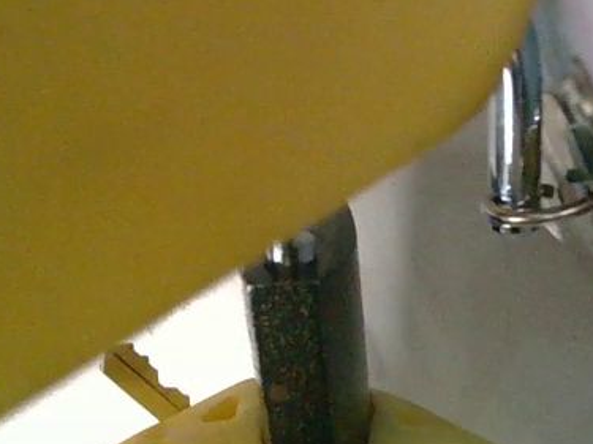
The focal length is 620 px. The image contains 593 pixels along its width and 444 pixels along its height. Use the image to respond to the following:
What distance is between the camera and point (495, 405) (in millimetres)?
105

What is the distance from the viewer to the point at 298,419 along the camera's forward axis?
6.9 centimetres

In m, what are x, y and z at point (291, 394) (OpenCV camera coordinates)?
(0.000, 0.019, 0.068)

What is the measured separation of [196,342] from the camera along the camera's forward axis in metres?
0.12

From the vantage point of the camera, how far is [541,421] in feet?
0.34

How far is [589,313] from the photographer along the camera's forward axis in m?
0.10

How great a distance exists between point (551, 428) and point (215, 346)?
0.06 m

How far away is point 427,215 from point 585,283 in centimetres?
2.7

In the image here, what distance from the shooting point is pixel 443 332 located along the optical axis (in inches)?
4.20

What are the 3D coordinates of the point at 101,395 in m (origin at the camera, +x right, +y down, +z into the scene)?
(-0.040, 0.036, 0.129)

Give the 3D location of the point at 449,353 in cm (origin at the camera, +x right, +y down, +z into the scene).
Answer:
(2.6, 2.2, 10.7)

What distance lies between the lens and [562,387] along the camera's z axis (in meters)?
0.10

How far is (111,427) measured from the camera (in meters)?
0.13

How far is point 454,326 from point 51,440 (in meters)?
0.09

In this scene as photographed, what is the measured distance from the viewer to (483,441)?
0.244 ft
